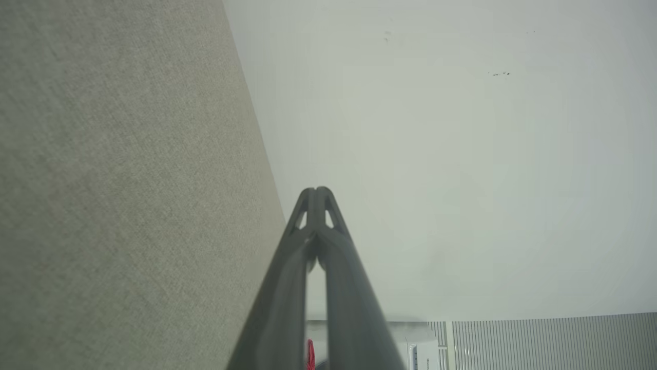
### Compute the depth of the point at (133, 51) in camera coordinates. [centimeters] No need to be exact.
16

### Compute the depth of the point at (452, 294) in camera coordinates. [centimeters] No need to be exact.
102

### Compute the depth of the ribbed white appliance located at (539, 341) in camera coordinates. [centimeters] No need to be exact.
106

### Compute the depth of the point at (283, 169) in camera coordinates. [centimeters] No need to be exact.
72

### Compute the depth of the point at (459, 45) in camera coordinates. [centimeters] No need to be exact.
52

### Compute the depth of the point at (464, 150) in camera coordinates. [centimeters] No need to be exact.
66

